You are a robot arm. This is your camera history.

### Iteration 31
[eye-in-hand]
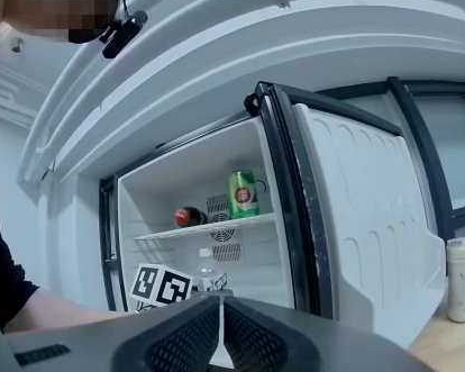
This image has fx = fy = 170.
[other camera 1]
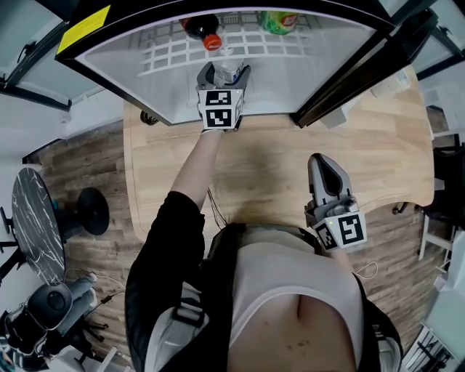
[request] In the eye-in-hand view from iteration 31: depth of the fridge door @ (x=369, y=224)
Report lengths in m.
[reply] About 0.214 m.

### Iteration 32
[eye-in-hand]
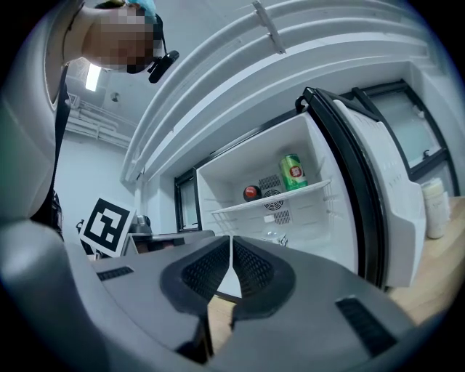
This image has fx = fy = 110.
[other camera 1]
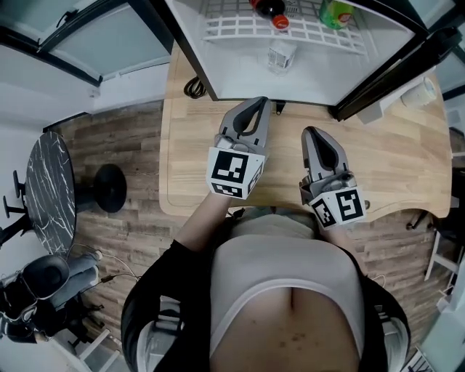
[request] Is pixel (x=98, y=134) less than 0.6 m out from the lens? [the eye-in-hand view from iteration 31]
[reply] Nope.
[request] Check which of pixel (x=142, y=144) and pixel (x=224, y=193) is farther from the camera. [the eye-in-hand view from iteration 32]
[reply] Pixel (x=142, y=144).
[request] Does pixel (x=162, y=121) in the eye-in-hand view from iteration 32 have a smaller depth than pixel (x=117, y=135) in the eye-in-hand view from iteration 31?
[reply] Yep.
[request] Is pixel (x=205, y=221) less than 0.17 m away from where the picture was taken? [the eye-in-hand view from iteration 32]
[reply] Nope.
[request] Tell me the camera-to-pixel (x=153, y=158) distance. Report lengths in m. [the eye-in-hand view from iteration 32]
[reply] About 1.445 m.
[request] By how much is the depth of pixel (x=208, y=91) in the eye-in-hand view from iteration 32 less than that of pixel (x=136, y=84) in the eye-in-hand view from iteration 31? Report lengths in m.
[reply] 0.205 m.
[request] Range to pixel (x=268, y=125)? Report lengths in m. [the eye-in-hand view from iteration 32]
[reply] About 0.251 m.
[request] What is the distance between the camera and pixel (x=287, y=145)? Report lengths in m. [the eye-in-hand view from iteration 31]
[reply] About 0.204 m.
